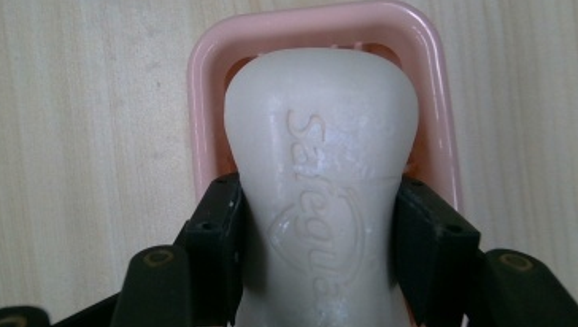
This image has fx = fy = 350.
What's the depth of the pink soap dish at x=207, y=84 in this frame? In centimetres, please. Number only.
11.9
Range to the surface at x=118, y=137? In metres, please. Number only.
0.148
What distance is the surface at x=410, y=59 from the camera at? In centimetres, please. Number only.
12.2
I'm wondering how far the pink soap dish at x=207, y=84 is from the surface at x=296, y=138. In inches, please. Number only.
2.3
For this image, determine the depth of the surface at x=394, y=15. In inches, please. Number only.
4.7
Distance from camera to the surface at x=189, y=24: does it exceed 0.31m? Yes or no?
No
